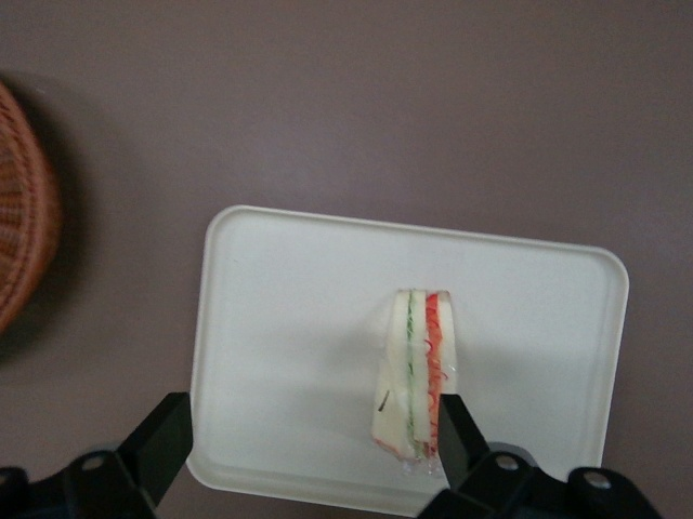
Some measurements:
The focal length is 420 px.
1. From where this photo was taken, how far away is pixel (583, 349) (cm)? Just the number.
37.1
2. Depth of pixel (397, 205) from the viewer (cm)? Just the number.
37.7
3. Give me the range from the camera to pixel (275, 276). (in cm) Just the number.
38.3
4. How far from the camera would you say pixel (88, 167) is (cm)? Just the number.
38.8
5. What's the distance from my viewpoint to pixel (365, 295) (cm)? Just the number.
38.0
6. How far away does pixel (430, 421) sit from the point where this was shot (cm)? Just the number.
34.0
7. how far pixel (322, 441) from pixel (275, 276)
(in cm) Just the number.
15.9
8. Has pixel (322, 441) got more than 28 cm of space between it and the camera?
yes
